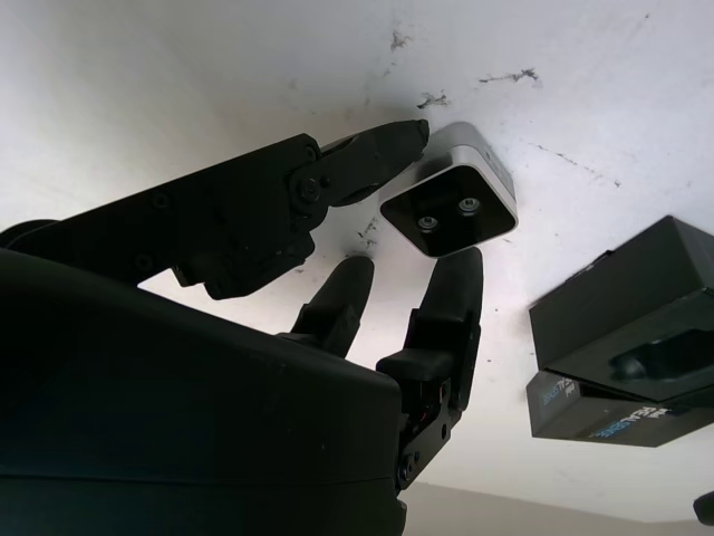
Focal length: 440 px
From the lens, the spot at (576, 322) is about 201 mm away.
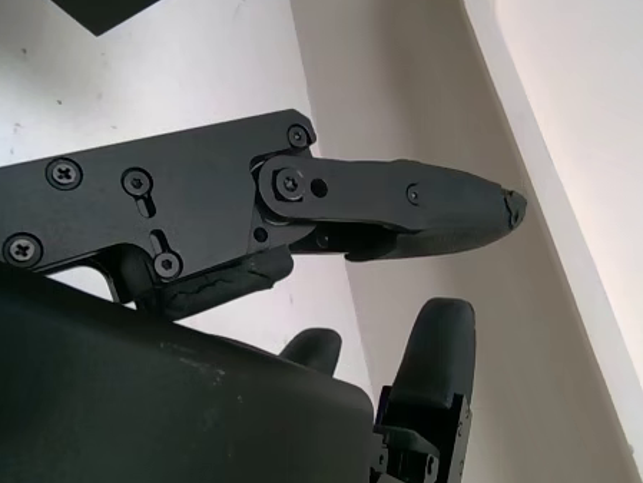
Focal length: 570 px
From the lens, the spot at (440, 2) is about 723 mm away.
